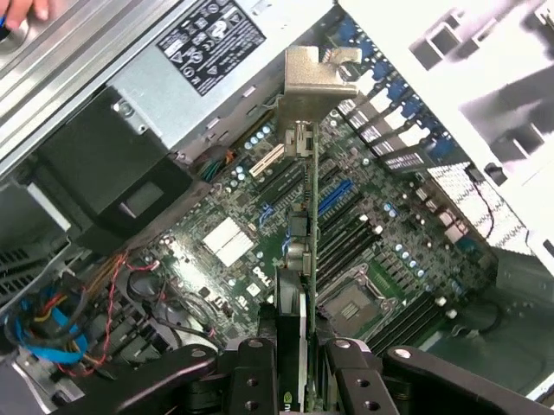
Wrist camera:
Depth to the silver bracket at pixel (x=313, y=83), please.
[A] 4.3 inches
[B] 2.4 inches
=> [A]
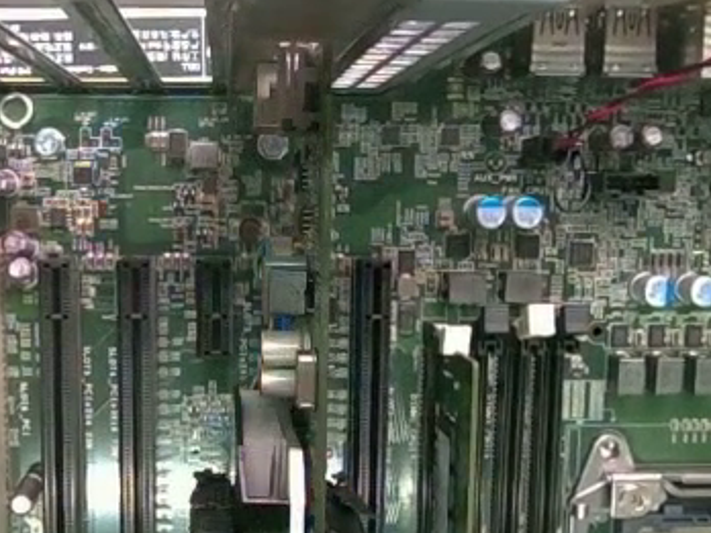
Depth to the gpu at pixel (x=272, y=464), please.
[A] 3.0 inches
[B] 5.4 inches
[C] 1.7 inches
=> [B]
